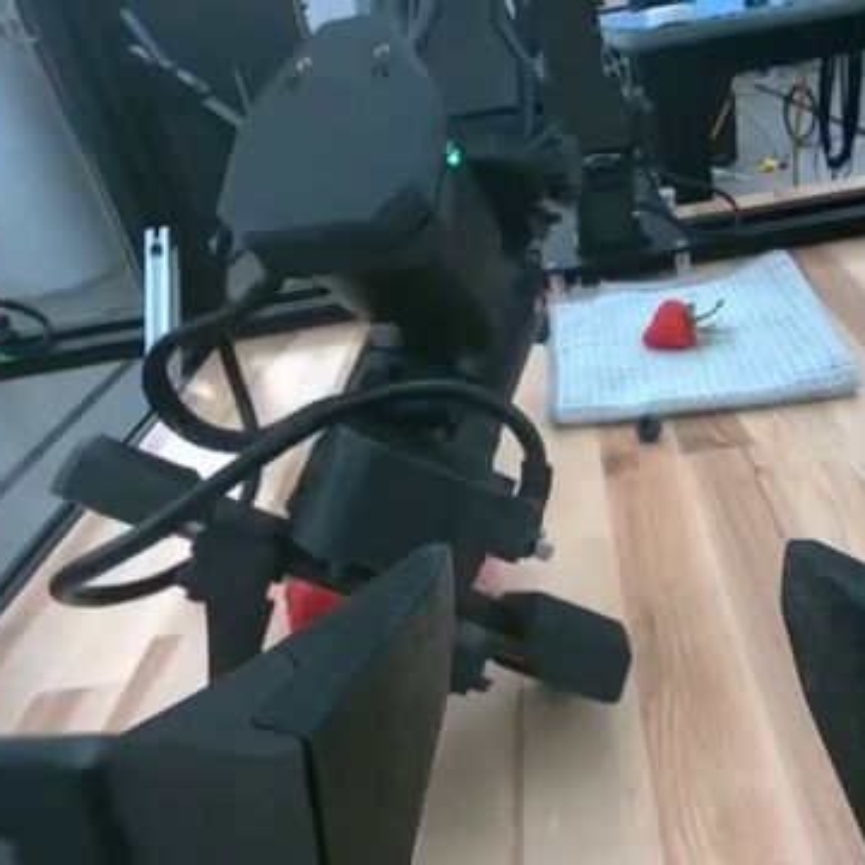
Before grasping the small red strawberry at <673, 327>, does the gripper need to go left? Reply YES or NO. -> NO.
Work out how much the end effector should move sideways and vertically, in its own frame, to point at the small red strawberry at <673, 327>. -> Go 7.3 cm right and 5.7 cm down.
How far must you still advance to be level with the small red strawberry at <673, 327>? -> It's 40.4 cm.
